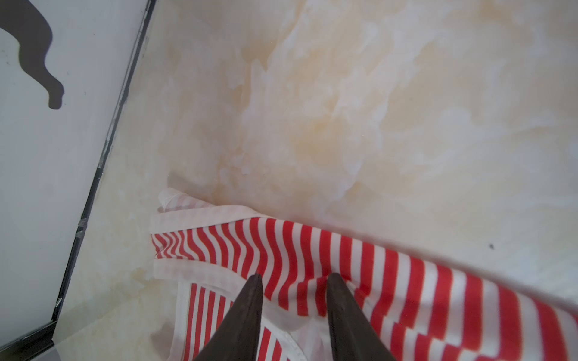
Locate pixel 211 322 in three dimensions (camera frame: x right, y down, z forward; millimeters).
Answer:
(-56, 96, 140)

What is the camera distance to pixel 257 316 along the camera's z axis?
86mm

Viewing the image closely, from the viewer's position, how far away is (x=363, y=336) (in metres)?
0.060

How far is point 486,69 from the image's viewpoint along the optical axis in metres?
0.071

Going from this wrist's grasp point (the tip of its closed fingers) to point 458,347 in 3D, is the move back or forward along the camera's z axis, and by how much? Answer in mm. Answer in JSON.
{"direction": "back", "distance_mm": 20}

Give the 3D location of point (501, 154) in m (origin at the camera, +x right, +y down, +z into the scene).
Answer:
(0.074, -0.006, 0.071)

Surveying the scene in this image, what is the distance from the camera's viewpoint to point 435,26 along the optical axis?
0.075 meters

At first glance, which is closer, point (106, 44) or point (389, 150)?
point (389, 150)

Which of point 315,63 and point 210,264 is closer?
point 315,63

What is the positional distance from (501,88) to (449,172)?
1.19 inches

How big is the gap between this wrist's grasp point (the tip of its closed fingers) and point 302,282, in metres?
0.010

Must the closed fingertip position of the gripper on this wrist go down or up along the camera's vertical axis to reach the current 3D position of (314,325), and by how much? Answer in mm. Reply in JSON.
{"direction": "down", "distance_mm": 19}

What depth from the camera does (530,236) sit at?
0.232 ft

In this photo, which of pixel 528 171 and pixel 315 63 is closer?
pixel 528 171

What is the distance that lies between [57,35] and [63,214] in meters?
0.199

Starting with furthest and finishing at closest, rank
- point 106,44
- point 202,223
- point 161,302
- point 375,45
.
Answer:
point 161,302, point 106,44, point 202,223, point 375,45

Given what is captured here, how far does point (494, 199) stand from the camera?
7.4 centimetres

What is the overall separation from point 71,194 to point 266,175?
26.4cm

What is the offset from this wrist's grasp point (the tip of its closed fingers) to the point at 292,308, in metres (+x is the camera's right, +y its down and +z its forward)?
(0.001, 0.013, 0.009)

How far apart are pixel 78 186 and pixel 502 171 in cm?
35.4

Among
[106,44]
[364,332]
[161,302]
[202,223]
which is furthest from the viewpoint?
[161,302]

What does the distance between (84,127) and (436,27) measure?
0.923 ft

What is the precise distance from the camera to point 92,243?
0.240 m

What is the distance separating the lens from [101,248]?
23.0 cm

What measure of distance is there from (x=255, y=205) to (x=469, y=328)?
106mm

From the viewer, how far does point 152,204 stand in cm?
17.3

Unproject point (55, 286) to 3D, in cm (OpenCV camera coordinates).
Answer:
(-37.7, 16.9, 32.3)
